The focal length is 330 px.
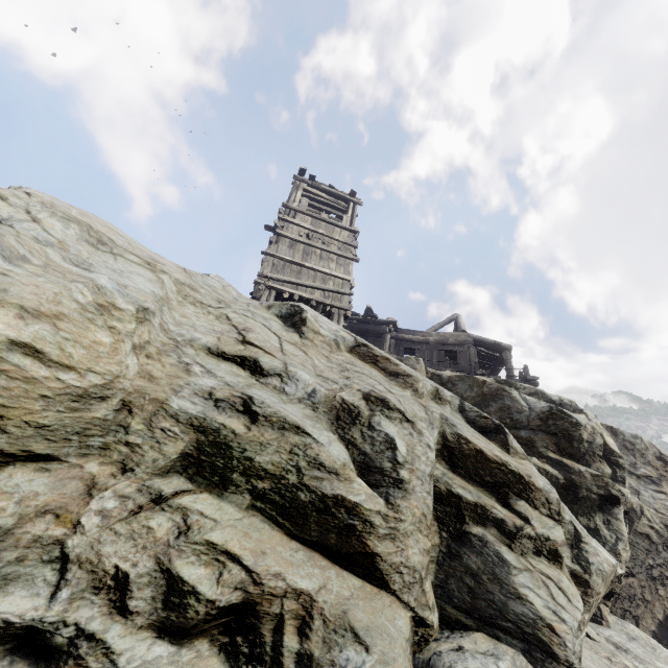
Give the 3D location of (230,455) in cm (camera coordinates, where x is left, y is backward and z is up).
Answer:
(79, -253, -92)

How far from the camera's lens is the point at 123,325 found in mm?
2400

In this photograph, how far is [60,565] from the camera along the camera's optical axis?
1.79 metres

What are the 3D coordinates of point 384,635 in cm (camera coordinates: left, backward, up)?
(-35, -232, -210)

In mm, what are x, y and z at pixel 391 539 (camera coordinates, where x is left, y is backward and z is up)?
(-494, -2846, -1747)

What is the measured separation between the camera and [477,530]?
383cm

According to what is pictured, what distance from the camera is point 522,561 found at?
375 cm

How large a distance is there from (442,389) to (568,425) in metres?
3.40

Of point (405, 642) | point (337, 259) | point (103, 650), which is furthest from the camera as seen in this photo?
point (337, 259)

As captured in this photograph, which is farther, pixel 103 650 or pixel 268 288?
pixel 268 288

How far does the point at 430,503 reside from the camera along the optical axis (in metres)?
3.35

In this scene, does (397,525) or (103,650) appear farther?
(397,525)

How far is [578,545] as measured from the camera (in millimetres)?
4445

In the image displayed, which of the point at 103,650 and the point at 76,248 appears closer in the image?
the point at 103,650

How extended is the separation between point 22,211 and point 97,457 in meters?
1.98

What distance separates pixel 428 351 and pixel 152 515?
1937cm

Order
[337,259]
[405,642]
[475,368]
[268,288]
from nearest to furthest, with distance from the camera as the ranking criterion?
[405,642] → [268,288] → [337,259] → [475,368]

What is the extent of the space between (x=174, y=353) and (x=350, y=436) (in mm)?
1800

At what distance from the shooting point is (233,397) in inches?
106

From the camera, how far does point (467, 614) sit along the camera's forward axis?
11.1 feet

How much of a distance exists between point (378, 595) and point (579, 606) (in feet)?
8.43

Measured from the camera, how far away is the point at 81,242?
284 cm

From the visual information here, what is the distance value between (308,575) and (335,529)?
14.7 inches
